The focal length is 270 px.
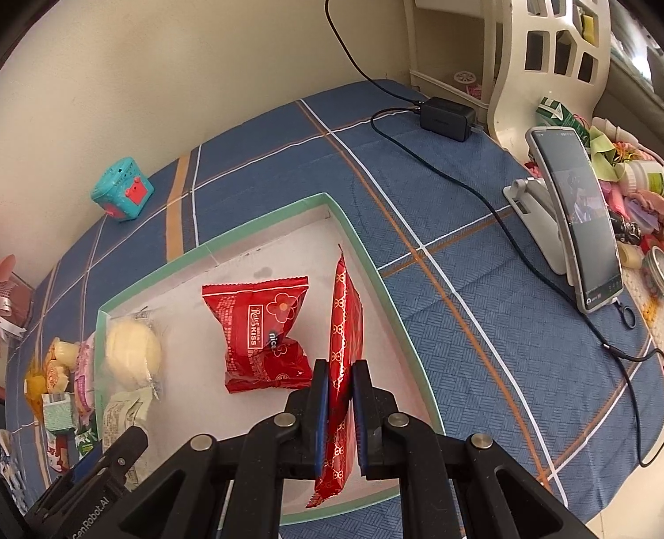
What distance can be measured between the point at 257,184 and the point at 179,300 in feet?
0.52

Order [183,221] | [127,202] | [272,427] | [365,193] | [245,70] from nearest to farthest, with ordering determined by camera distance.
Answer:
[272,427]
[365,193]
[183,221]
[127,202]
[245,70]

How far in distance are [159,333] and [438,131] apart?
40.2cm

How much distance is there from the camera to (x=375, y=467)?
59 millimetres

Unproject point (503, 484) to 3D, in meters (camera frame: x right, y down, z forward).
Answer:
(0.046, 0.056, 0.044)

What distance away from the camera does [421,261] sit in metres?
0.21

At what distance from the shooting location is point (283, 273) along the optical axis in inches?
9.12

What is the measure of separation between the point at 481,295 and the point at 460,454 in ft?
0.51

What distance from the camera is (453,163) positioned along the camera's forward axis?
272mm

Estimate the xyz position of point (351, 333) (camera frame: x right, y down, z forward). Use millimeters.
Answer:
(9, 30, 125)

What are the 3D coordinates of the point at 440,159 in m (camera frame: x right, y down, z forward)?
(0.124, -0.130, 0.279)

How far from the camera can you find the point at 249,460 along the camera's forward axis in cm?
5.5

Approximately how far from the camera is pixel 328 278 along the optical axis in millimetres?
220

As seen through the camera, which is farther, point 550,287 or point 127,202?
point 127,202

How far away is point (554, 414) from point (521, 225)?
0.17 meters

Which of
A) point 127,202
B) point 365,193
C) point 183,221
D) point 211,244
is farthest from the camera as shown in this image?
point 127,202

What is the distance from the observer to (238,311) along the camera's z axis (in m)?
0.16

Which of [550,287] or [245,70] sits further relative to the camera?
[245,70]

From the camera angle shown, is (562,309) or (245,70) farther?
(245,70)

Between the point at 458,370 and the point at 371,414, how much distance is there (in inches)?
4.61

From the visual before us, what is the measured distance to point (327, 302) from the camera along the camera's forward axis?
0.21 meters

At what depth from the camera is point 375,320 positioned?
193 mm

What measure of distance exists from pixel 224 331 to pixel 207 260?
114 millimetres
